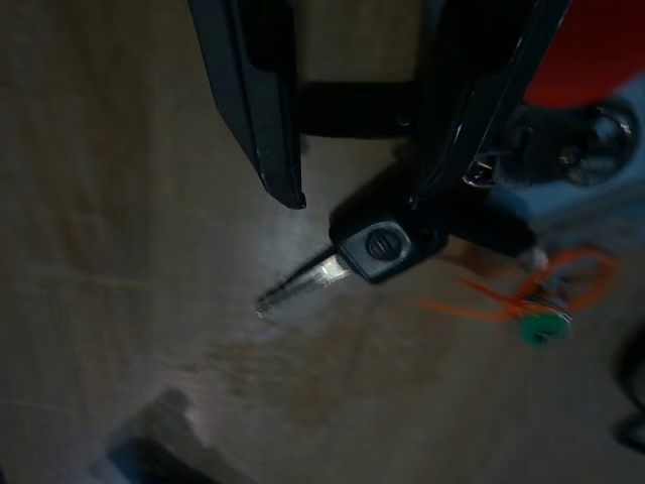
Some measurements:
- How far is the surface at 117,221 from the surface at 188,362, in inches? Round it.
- Looks like 3in.
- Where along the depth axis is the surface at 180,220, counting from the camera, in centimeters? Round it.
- 14cm, roughly.
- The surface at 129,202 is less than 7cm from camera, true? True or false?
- false
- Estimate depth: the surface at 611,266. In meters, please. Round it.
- I'd estimate 0.15m.
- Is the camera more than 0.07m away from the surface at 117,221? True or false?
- true
